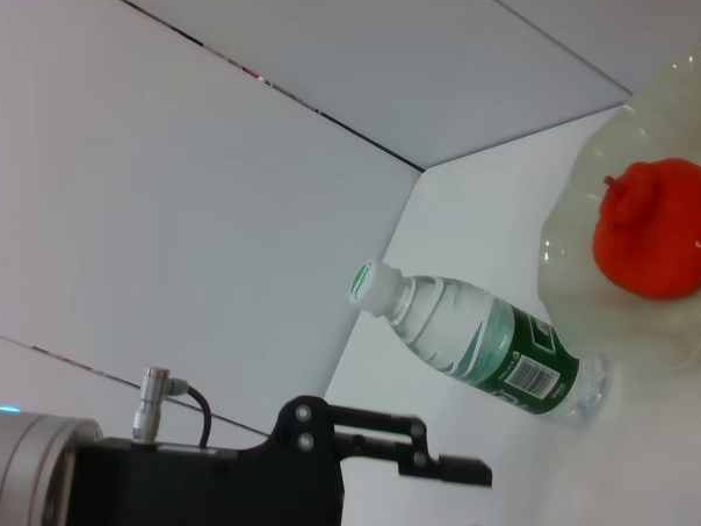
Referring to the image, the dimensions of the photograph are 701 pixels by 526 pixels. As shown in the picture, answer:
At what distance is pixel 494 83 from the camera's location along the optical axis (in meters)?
0.652

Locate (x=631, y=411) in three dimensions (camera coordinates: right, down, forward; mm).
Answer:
(174, 92, 434)

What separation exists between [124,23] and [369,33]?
335 mm

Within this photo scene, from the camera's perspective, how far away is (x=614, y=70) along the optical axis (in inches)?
21.79

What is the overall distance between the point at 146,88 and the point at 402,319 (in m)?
0.545

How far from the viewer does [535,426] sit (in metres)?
0.507

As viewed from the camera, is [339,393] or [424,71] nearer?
[424,71]

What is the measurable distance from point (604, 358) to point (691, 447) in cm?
10.0

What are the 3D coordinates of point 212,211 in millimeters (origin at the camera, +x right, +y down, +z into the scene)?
(-169, -63, 870)

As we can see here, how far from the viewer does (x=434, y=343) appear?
0.435 meters

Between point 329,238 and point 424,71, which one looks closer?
point 424,71

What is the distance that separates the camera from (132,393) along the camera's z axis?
0.843 meters

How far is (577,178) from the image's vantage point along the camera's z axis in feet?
1.650

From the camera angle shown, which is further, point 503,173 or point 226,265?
point 226,265

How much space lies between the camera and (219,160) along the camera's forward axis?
34.31 inches

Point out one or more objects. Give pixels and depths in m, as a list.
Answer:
- fruit plate (562, 220): 0.496 m
- orange (655, 227): 0.416 m

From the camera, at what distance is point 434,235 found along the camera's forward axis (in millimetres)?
823

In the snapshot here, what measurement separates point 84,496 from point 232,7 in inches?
23.59
